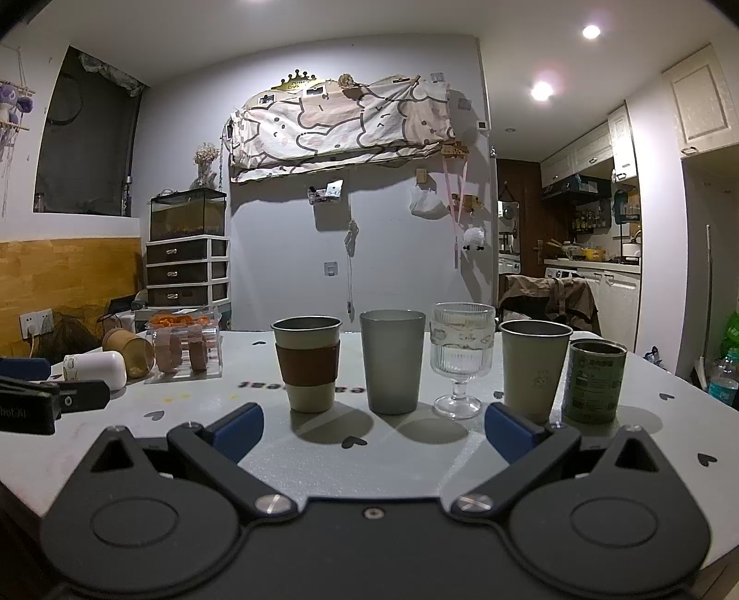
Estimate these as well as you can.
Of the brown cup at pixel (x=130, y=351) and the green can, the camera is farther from the brown cup.
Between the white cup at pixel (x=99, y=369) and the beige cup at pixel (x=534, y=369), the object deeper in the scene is the white cup.
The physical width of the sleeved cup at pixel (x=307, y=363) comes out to 0.07 metres.
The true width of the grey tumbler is 0.06 metres.
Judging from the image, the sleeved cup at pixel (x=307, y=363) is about 0.12 metres long.
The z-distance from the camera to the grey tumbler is 0.36 metres.
